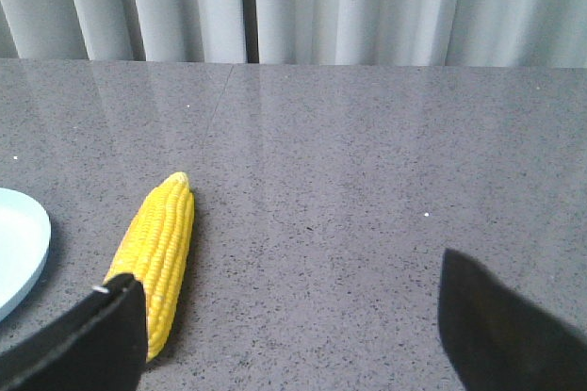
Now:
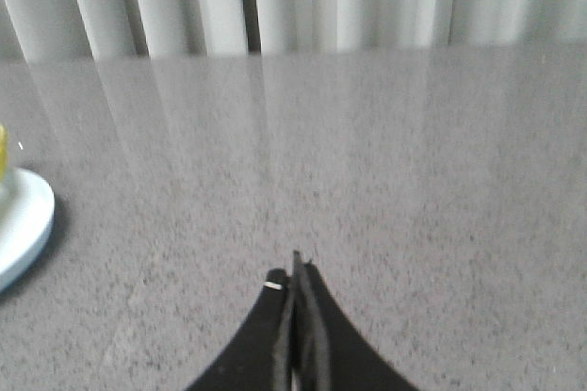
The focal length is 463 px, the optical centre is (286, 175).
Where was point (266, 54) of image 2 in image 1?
[264, 66]
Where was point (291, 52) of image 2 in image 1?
[290, 65]
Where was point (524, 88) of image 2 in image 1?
[517, 118]
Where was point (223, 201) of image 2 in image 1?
[218, 231]
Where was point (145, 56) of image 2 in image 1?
[142, 61]
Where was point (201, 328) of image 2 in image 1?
[194, 373]
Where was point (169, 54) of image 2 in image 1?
[166, 60]
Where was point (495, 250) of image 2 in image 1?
hidden
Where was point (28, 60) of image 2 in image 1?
[23, 58]
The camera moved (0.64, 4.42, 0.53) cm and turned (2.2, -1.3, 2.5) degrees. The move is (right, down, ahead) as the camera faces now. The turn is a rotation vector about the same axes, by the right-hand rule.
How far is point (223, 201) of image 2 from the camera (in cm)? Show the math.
In image 1: (218, 231)
Lens distortion: small
Corrected for the turn = (218, 231) rotated by (-2.2, 1.3, -2.5) degrees = (231, 252)
Disparity in y = 252 - 201 = 51 px
Pixels from centre = 252 - 175 = 77 px
Depth = (focal length × move down - pixels from centre × move ahead) / disparity = (463 × 4.42 - 77 × 0.53) / 51 = (2046.46 - 40.81) / 51 = 2005.65 / 51 = 39.3 cm
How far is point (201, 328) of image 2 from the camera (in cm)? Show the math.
In image 1: (194, 373)
Lens distortion: small
Corrected for the turn = (194, 373) rotated by (-2.2, 1.3, -2.5) degrees = (213, 397)
Disparity in y = 397 - 328 = 69 px
Pixels from centre = 397 - 175 = 222 px
Depth = (focal length × move down - pixels from centre × move ahead) / disparity = (463 × 4.42 - 222 × 0.53) / 69 = (2046.46 - 117.66) / 69 = 1928.8 / 69 = 28.0 cm
